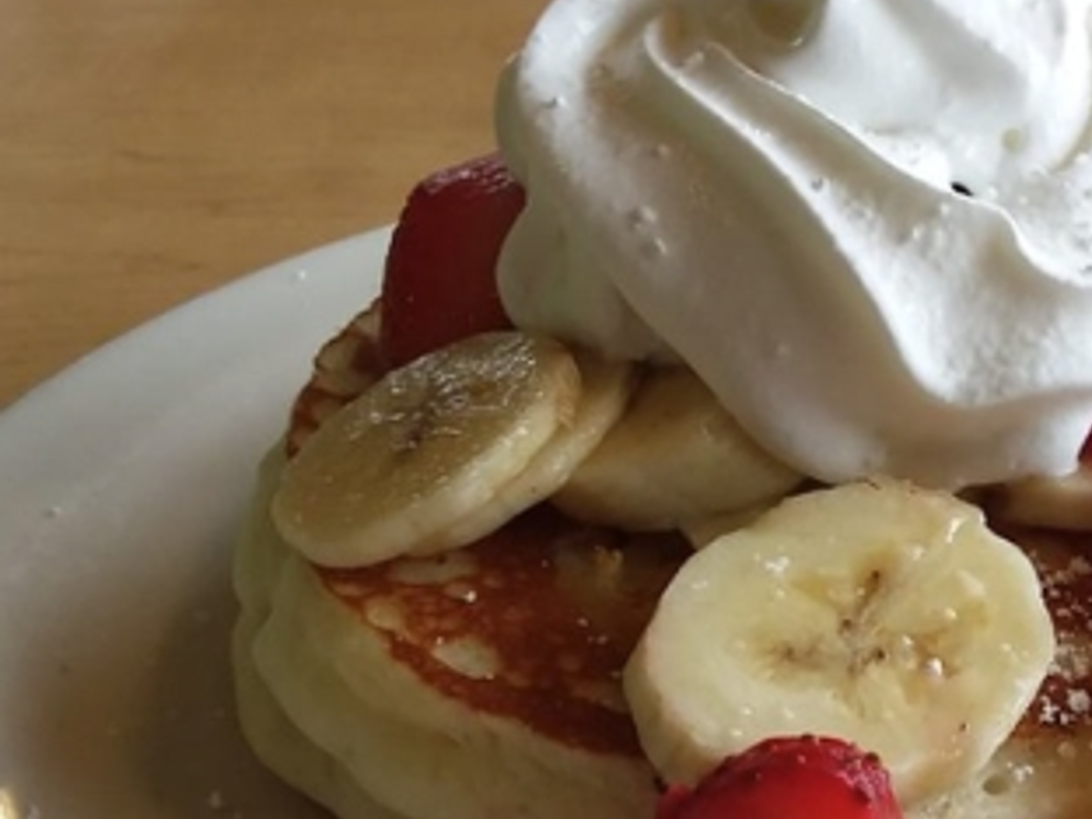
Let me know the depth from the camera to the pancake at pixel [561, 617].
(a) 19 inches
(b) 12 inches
(b)
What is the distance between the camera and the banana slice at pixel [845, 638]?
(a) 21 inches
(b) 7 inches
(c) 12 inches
(c)
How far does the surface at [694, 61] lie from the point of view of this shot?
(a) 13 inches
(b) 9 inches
(a)
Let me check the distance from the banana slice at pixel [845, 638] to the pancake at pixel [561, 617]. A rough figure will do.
1 inch
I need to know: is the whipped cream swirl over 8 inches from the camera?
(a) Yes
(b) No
(a)
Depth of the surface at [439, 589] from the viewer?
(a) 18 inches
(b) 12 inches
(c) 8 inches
(b)
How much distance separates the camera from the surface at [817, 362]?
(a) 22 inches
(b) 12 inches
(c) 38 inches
(b)
